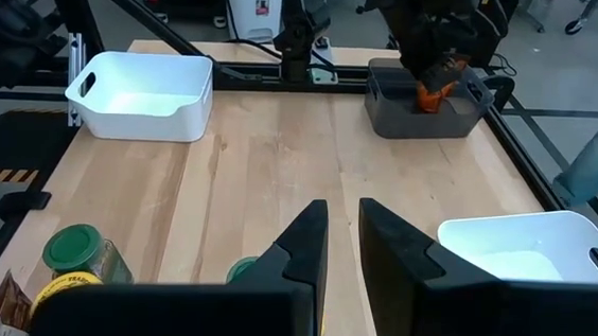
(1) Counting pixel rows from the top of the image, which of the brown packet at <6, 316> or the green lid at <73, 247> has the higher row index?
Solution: The brown packet.
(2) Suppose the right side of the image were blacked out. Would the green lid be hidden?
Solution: No.
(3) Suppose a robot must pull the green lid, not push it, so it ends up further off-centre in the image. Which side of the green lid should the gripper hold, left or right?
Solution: Left.
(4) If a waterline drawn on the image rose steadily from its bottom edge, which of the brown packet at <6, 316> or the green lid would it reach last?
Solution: The green lid.
